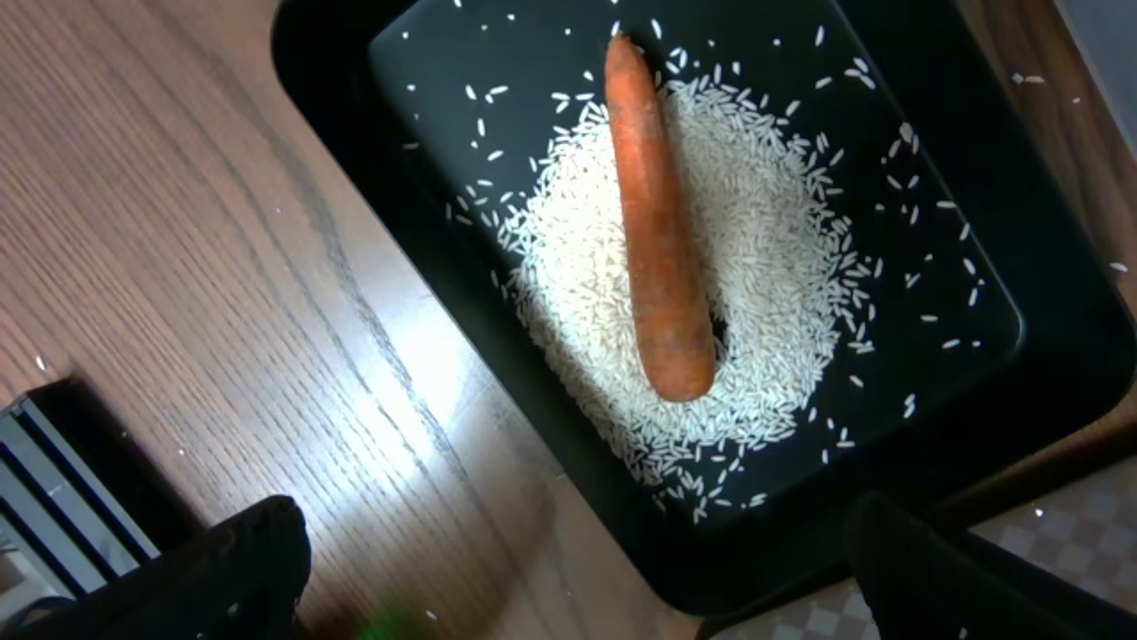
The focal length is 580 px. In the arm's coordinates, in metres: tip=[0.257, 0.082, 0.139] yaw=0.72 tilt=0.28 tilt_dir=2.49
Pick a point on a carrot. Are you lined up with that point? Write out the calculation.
Carrot: pixel (668, 301)
Going straight down, the gripper lands at: (590, 338)
Offset right in the picture ~ 0.028 m
Offset up in the picture ~ 0.020 m
Picture right, in the arm's axes = (cos(yaw), sin(yaw)) = (cos(0.72), sin(0.72)) = (0.752, 0.659)
Picture up, in the arm's axes = (-sin(yaw), cos(yaw)) = (-0.659, 0.752)
Move = offset right * picture right + offset up * picture up = 0.028 * (0.752, 0.659) + 0.020 * (-0.659, 0.752) = (0.008, 0.033) m
New position = tip + move = (0.257, 0.082) + (0.008, 0.033) = (0.265, 0.115) m
Distance to move = sqrt(0.008**2 + 0.033**2) = 0.034 m
Lined up (within 0.02 m)? 0.034 >= 0.02, so no
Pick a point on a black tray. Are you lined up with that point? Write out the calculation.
Black tray: pixel (1013, 392)
Going straight down, the gripper lands at: (590, 338)
Offset right in the picture ~ 0.165 m
Offset up in the picture ~ -0.015 m
Picture right, in the arm's axes = (cos(yaw), sin(yaw)) = (cos(0.72), sin(0.72)) = (0.752, 0.659)
Picture up, in the arm's axes = (-sin(yaw), cos(yaw)) = (-0.659, 0.752)
Move = offset right * picture right + offset up * picture up = 0.165 * (0.752, 0.659) + (-0.015) * (-0.659, 0.752) = (0.134, 0.097) m
New position = tip + move = (0.257, 0.082) + (0.134, 0.097) = (0.391, 0.179) m
Distance to move = sqrt(0.134**2 + 0.097**2) = 0.165 m
Lined up (within 0.02 m)? 0.165 >= 0.02, so no
